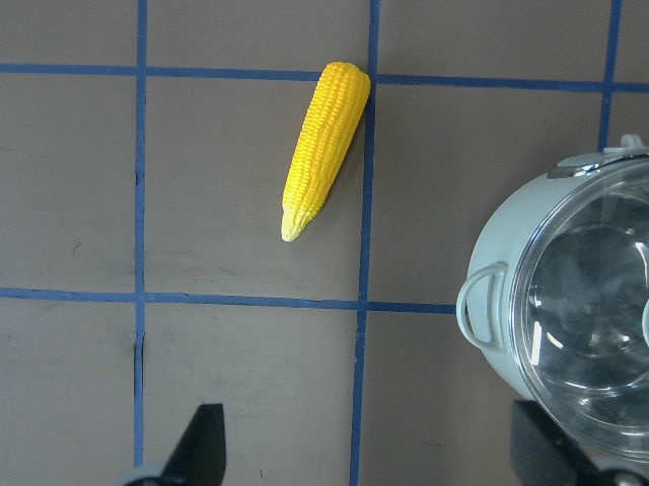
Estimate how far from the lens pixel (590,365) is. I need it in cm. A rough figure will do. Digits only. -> 43
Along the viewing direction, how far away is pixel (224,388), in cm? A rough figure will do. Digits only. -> 51
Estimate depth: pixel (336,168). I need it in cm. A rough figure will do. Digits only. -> 46
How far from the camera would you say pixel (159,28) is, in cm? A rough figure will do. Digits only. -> 48
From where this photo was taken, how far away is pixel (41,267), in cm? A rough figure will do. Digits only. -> 50
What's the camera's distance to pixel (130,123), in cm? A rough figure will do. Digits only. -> 49
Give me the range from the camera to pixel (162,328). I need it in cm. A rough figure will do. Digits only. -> 51
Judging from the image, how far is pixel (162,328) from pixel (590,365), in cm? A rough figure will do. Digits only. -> 43
